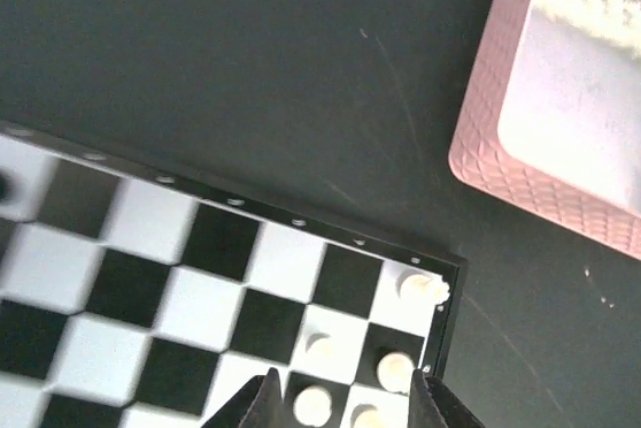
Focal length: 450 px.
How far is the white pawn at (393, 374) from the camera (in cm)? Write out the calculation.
Physical span ~ 2.0 cm
Opposite edges: (389, 391), (399, 352)
Span in the image = sqrt((399 - 389)**2 + (391 - 352)**2) = 40 px
Depth = focal length * physical span / span in the image = 450 * 2.0 / 40 = 22.5 cm
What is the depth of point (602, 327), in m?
0.28
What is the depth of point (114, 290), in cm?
19.5
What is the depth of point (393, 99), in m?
0.26
